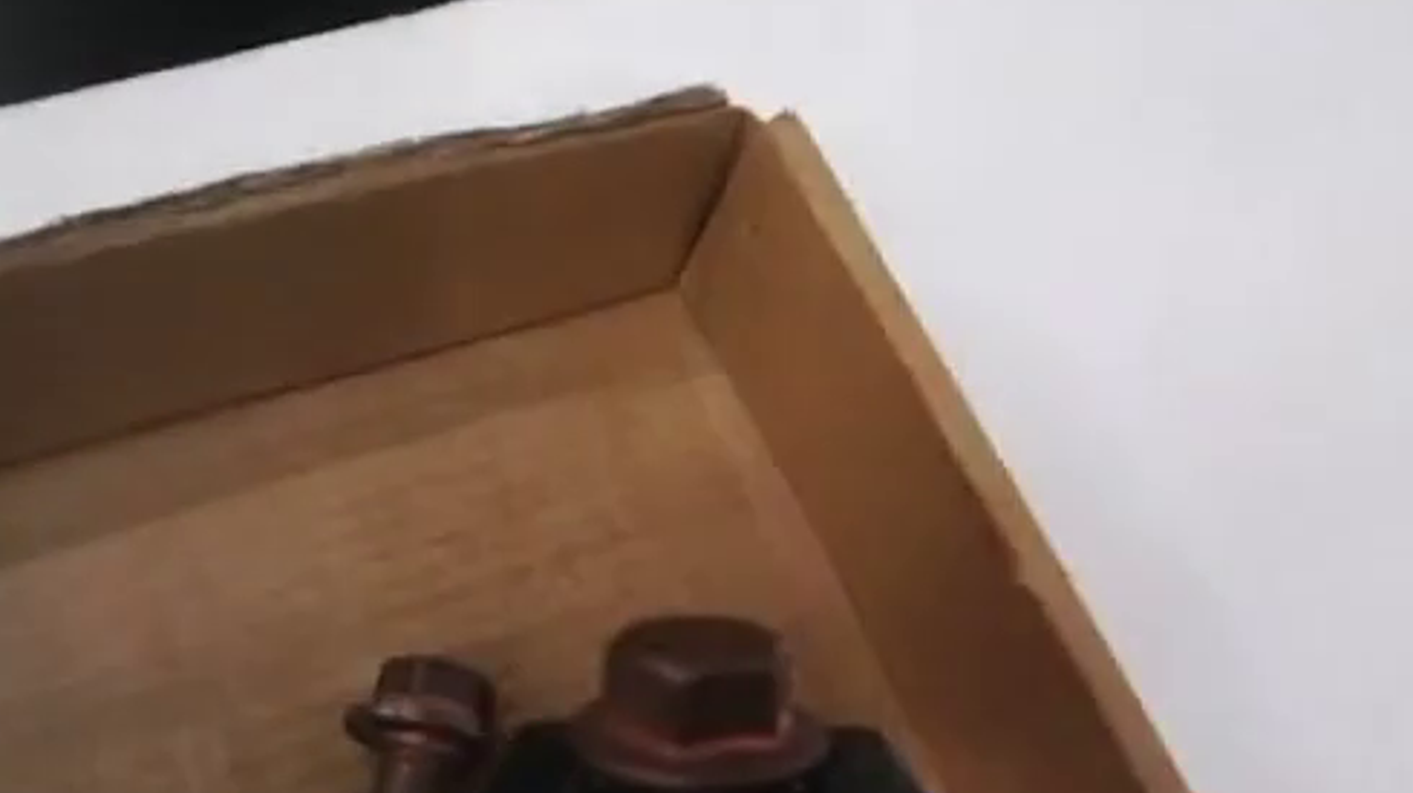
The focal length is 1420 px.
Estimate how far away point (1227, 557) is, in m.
0.226
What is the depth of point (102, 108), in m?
0.225
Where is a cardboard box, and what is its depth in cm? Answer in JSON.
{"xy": [119, 483], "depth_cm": 19.5}
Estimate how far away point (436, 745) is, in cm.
17.3
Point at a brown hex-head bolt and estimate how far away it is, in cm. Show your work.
Position in the image: (696, 707)
Opposite edges: (592, 703), (794, 703)
Span in the image = 794 - 592 = 202 px
Actual span ≈ 1.5 cm
Distance = focal length · actual span / span in the image = 1420 · 1.5 / 202 = 10.5 cm
